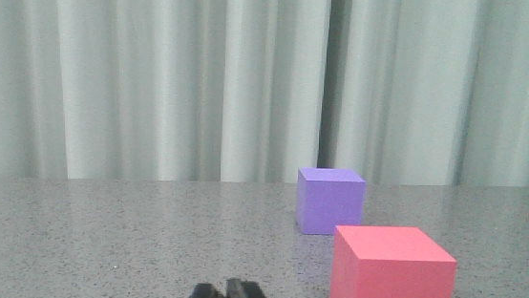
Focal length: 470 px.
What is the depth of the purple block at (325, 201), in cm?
48.4
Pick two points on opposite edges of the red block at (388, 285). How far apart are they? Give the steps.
Physical span ≈ 8.2 cm
Edges: (330, 283), (452, 288)
Span in pixels = √((452 − 330)² + (288 − 283)²) = 122 px
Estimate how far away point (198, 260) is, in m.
0.419
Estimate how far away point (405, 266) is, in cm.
28.3
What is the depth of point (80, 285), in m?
0.369
